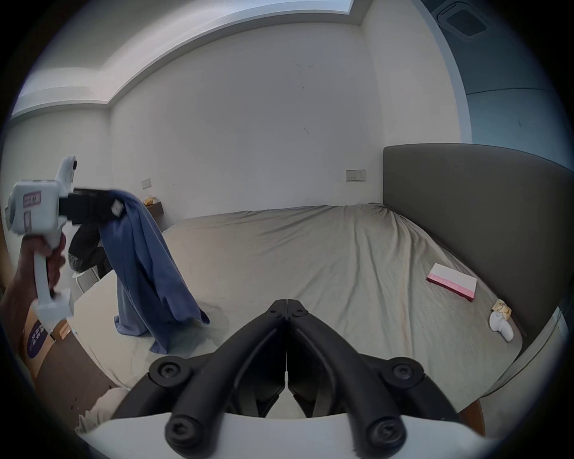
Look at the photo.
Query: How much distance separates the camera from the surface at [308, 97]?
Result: 43.2 inches
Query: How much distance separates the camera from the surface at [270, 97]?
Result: 43.9 inches
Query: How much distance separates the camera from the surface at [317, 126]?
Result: 47.0 inches
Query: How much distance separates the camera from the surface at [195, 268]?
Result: 28.4 inches
